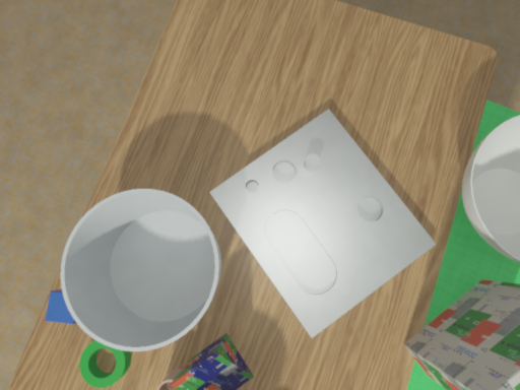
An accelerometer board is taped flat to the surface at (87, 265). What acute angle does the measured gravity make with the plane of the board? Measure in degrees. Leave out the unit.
6
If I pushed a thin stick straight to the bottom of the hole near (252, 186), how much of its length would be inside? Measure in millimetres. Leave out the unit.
14
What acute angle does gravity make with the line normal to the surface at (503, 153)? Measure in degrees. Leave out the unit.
55
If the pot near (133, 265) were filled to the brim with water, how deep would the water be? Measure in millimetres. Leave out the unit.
84
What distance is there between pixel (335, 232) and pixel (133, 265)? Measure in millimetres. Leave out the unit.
249
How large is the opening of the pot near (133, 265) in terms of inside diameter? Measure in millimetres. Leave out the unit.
151
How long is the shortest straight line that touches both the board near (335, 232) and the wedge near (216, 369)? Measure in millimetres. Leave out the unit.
79
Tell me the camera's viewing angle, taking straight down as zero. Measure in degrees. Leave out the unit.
9
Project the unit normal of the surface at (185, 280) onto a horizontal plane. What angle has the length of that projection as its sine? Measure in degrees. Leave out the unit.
0
